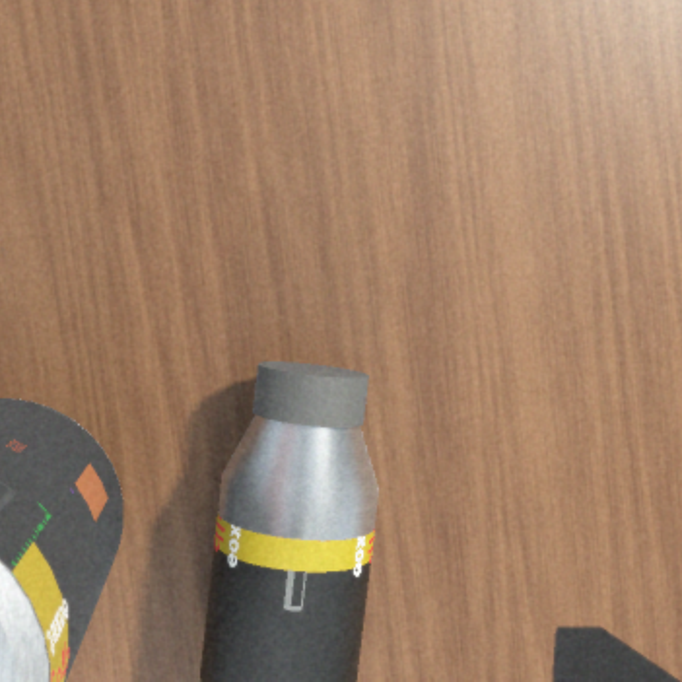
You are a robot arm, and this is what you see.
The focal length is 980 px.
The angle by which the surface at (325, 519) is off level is 14°.
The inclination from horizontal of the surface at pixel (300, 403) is 15°.
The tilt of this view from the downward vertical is 8°.
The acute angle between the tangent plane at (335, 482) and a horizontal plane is 31°.
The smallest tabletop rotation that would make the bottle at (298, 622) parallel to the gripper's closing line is 83°.
